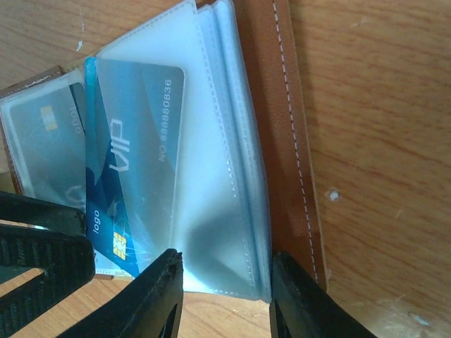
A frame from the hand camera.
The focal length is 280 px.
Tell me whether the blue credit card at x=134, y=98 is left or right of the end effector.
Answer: Left.
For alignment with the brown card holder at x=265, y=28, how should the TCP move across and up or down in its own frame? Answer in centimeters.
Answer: Right: 1.1 cm, up: 7.2 cm.
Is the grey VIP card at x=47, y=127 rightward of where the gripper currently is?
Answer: No.
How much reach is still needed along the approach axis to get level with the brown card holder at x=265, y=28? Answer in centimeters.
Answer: Around 2.8 cm.
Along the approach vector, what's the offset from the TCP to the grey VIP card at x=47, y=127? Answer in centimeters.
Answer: Around 5.1 cm.
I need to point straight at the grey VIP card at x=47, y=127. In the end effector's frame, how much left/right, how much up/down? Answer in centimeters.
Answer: Left: 8.5 cm, up: 3.1 cm.
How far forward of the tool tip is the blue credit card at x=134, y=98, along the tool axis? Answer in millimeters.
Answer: Around 27 mm.
